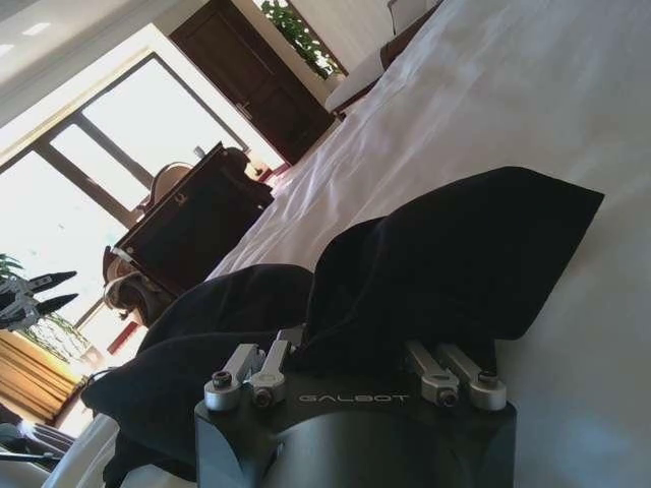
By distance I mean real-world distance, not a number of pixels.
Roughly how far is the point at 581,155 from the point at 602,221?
0.211 ft

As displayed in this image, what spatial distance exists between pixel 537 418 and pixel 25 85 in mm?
4881

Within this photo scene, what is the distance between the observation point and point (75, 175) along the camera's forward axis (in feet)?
14.648

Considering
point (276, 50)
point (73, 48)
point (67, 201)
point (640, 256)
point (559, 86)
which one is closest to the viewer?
point (640, 256)

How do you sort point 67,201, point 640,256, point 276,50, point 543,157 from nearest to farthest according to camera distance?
point 640,256
point 543,157
point 67,201
point 276,50

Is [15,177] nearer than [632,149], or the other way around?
[632,149]

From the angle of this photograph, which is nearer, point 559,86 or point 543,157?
point 543,157

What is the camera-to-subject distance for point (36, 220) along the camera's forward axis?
4297 mm

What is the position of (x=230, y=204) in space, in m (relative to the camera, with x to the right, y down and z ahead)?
(-0.790, -0.374, 3.495)

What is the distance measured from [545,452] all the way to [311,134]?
16.936 feet

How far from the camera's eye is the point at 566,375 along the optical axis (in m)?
0.141

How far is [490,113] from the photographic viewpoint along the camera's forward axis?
330 mm

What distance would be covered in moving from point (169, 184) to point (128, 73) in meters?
1.477

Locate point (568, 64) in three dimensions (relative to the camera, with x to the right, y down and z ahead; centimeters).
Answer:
(18.5, -13.7, 29.4)

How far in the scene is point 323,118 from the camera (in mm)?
5112

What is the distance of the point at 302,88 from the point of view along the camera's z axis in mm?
4986

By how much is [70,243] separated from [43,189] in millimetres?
645

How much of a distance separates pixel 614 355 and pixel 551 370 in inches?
0.82

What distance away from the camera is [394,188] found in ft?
1.201

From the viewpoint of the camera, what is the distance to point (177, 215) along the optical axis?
3.141 m

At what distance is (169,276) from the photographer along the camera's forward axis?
10.151 feet

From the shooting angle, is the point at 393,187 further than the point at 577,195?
Yes

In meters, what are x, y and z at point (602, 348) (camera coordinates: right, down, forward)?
(0.099, 0.035, 0.138)
